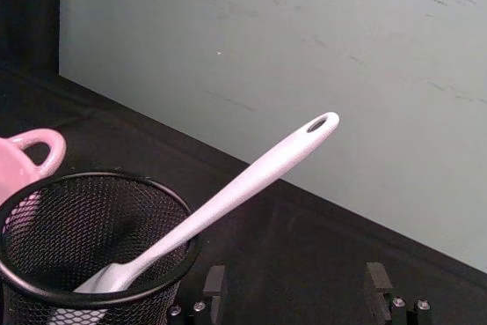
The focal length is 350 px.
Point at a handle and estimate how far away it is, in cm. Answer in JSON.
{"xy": [302, 142], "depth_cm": 15.8}
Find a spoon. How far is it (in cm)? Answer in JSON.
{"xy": [115, 278], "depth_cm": 16.9}
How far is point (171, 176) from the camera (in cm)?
38.0
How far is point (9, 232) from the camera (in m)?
0.15
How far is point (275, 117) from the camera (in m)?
0.75
